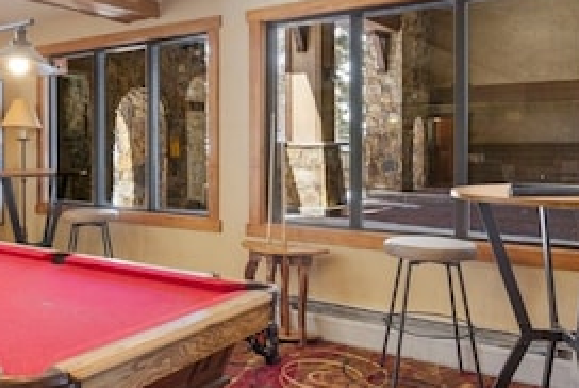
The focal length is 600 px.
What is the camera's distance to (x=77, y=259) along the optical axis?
9.07 ft

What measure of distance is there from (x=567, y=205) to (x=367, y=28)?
2568 mm

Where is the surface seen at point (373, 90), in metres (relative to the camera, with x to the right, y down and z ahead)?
(0.64, -0.88, 5.30)

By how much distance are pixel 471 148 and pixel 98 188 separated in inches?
133

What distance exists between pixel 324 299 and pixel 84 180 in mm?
2820

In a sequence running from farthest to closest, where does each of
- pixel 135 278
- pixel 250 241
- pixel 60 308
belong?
1. pixel 250 241
2. pixel 135 278
3. pixel 60 308

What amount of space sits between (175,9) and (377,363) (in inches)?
129

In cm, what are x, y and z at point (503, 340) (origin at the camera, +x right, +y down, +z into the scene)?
(123, 87, 413)

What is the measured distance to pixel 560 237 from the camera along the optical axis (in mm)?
4474

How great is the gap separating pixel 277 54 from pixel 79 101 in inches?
92.0

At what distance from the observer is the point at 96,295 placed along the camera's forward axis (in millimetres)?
2268

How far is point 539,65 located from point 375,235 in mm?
3376

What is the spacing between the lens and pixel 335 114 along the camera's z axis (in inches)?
206

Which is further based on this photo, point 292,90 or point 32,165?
point 32,165

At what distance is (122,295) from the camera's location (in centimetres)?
229

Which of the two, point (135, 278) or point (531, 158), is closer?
point (135, 278)

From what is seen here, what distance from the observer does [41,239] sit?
5.98 metres

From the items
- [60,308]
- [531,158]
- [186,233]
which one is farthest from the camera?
[531,158]

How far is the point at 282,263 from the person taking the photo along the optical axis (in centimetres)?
435

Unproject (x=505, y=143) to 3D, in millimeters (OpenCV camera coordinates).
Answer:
(2034, -522, 6642)

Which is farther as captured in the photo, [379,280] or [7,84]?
[7,84]

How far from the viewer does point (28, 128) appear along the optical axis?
5.86 meters

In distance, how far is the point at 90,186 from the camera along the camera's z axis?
5902mm
